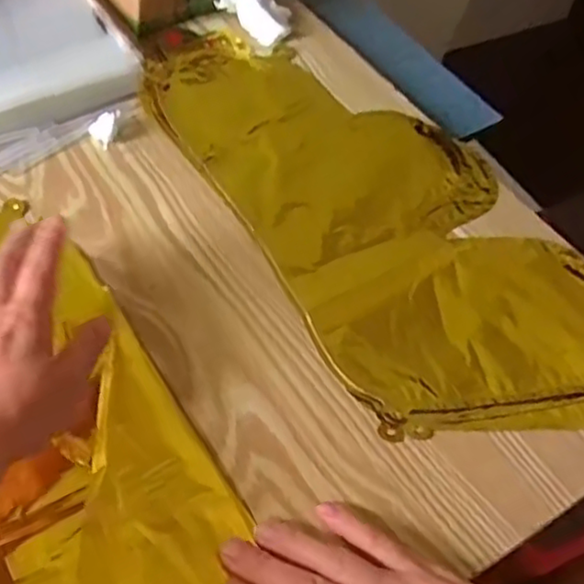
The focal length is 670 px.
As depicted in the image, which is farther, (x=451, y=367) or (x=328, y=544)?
(x=451, y=367)

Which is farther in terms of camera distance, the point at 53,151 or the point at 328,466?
the point at 53,151

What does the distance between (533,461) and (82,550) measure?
26.9 cm

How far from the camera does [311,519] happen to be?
36.6 centimetres

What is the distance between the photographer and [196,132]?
0.544 meters

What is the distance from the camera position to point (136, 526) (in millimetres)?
342

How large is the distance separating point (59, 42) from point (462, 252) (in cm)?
36.8

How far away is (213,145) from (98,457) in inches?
10.89

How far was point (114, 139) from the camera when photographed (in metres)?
0.524

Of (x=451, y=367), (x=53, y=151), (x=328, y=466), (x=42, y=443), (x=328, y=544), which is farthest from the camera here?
(x=53, y=151)

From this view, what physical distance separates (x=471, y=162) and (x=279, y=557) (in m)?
0.366

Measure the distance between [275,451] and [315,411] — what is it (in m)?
0.039

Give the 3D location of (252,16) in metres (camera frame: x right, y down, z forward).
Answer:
(-0.038, -0.239, 0.619)

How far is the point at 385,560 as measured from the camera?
0.342 m

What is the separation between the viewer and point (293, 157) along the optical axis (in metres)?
0.536

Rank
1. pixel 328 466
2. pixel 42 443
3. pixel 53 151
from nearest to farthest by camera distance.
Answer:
pixel 42 443 < pixel 328 466 < pixel 53 151

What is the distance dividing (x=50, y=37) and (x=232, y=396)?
359 millimetres

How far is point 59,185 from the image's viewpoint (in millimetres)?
488

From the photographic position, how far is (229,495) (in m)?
0.367

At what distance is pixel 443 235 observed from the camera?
0.520 m

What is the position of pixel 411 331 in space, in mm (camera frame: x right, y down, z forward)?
(77, 28, 459)

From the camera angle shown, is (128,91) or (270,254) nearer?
(270,254)

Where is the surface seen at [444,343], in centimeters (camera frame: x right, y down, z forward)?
(9.9, 3.6, 45.9)
